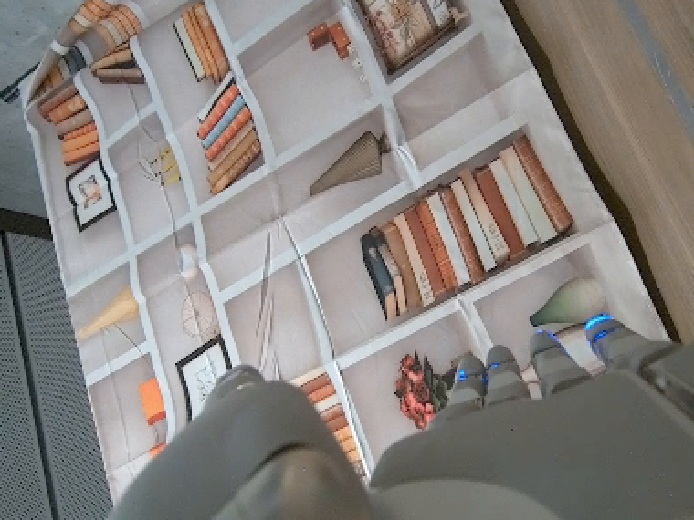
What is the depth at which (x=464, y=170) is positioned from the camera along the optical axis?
0.529 metres

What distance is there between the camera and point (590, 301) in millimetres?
431

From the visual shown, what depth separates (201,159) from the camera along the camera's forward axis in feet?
2.407

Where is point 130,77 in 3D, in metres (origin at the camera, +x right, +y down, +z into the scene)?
(-0.378, -0.295, 0.812)

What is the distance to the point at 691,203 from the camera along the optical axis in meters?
0.290

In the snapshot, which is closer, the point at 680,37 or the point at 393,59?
the point at 680,37

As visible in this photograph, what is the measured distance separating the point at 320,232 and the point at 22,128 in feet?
3.650

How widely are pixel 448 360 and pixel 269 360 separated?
0.868ft

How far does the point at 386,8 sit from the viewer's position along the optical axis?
2.047 ft

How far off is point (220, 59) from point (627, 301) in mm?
690

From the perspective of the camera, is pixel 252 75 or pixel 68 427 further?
pixel 68 427

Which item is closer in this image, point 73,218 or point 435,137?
point 435,137

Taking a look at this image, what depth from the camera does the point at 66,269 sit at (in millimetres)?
814

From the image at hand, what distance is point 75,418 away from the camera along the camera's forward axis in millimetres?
1352

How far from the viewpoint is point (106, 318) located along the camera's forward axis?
2.465 ft

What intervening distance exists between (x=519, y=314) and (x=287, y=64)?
1.654 feet

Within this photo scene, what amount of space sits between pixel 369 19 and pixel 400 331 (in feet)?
1.410

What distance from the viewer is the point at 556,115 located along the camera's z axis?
486 millimetres

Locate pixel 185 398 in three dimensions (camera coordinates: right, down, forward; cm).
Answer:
(-24.9, 20.3, 65.7)

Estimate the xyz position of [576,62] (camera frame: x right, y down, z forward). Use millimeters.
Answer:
(243, -190, 418)

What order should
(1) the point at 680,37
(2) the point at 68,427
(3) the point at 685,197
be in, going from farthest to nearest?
(2) the point at 68,427, (3) the point at 685,197, (1) the point at 680,37

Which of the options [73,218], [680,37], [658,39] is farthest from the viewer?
[73,218]

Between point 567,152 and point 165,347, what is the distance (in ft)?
2.130
